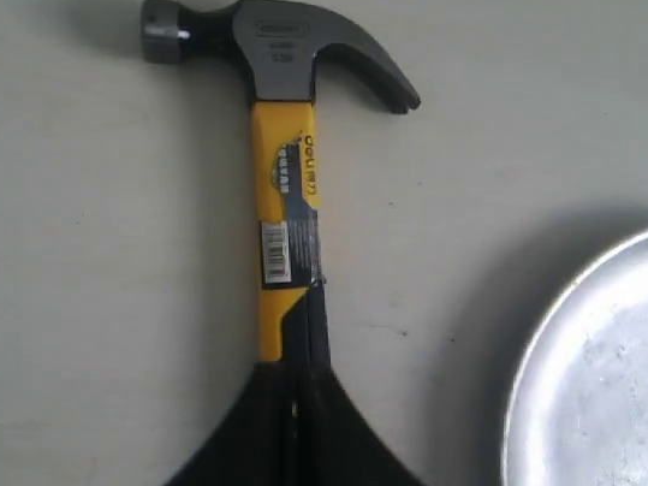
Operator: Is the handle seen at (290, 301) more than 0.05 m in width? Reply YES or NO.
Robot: NO.
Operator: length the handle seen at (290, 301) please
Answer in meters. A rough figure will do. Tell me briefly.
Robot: Around 0.10 m, longest side.
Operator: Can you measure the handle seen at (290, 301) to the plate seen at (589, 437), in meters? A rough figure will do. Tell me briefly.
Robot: Roughly 0.15 m.
